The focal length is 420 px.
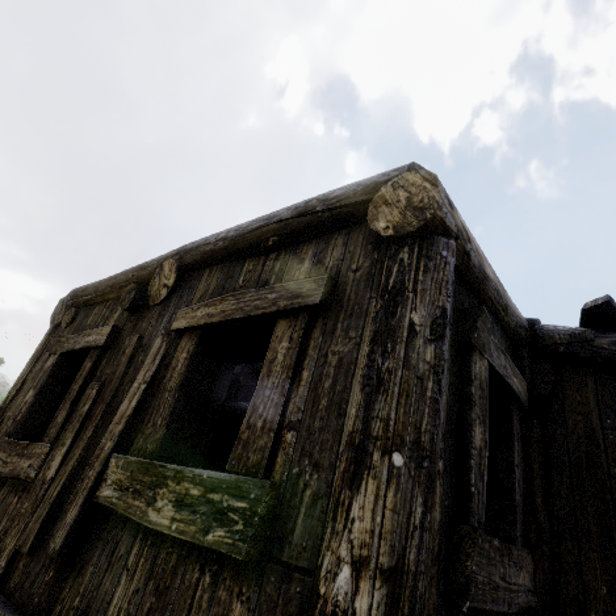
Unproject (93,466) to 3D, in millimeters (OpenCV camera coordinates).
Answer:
(-1384, 1028, 2593)

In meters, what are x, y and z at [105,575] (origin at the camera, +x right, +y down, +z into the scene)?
(-1.08, 1.43, 2.11)

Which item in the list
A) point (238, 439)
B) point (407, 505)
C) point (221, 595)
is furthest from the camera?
point (238, 439)

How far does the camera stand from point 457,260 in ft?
8.25

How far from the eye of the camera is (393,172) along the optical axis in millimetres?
2574

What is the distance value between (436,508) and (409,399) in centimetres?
51

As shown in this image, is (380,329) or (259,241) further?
(259,241)

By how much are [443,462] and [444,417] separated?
225mm

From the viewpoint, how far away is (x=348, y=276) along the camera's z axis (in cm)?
237

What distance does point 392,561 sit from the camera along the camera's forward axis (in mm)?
1404

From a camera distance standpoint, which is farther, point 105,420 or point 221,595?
point 105,420

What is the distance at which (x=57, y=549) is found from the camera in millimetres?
2292

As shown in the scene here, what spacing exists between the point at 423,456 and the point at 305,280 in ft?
3.86

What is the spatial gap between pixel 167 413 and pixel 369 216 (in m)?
1.71

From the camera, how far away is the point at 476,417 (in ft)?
7.36

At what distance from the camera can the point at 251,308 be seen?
8.38ft

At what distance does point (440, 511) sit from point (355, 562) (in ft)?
1.98

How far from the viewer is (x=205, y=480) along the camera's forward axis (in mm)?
1951

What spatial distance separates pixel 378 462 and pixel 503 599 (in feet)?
3.82

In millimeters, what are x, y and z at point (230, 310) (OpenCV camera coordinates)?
(-499, 18, 2672)

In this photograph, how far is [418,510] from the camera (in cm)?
153

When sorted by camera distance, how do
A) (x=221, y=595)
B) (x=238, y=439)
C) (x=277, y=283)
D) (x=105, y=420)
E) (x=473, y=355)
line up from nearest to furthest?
1. (x=221, y=595)
2. (x=238, y=439)
3. (x=473, y=355)
4. (x=277, y=283)
5. (x=105, y=420)

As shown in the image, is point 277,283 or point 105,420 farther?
point 105,420
